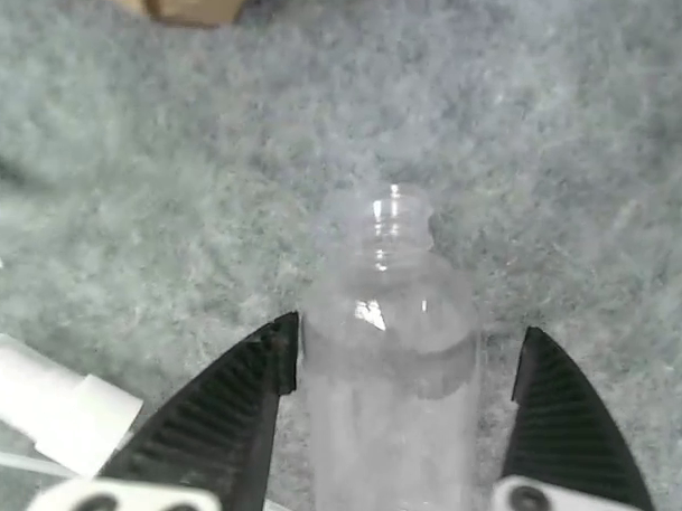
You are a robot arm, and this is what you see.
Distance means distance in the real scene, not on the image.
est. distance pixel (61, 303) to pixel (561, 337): 144 mm
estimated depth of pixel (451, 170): 133 mm
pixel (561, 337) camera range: 152 mm
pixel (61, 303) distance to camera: 141 mm
